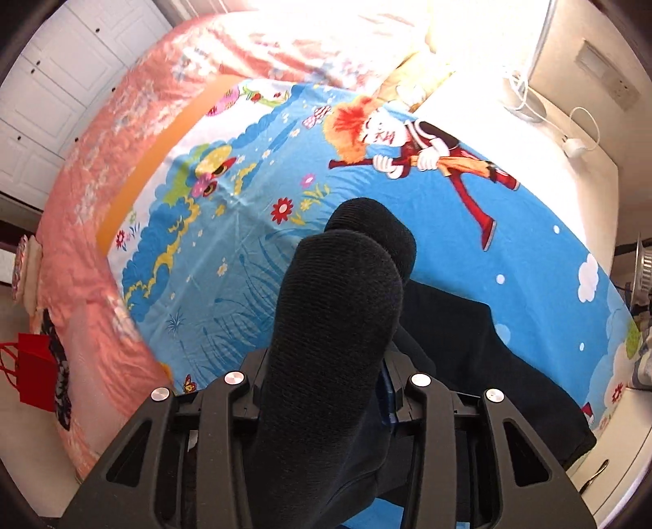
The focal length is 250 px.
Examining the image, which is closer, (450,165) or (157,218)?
(450,165)

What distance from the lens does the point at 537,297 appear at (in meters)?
0.26

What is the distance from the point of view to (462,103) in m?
0.39

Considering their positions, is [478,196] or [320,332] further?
[478,196]

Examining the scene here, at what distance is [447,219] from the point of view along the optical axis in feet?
1.02

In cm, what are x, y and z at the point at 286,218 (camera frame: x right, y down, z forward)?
(-6.0, -7.4, 35.5)

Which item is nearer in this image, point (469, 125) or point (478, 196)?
point (478, 196)

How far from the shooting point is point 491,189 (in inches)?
12.04

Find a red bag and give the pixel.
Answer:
(33,374)

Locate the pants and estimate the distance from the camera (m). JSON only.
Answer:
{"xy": [338, 309], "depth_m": 0.075}

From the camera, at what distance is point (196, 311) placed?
357mm

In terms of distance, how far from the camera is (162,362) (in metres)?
0.35

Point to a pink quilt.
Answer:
(122, 122)

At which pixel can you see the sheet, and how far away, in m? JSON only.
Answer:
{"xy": [228, 261], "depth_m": 0.362}

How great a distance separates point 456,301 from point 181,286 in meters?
0.41

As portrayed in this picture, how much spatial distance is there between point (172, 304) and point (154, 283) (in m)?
0.08

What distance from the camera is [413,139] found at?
1.135ft

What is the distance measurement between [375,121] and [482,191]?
0.682ft

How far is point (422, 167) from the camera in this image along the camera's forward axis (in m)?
0.33

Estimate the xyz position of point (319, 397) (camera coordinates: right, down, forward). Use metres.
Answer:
(-0.002, 0.039, 0.070)

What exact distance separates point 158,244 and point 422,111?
22.98 inches
